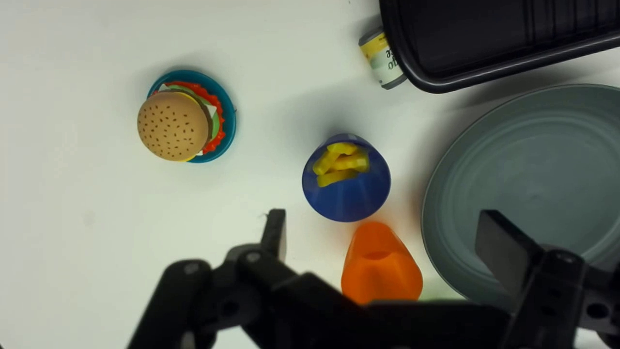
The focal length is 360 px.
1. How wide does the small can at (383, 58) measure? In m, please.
0.022 meters
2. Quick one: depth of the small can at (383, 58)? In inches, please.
12.7 inches
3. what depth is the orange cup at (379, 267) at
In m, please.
0.418 meters
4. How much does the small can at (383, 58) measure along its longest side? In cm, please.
5.4 centimeters
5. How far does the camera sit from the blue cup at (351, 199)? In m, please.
0.356 meters
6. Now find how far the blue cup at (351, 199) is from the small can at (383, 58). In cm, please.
13.7 centimeters
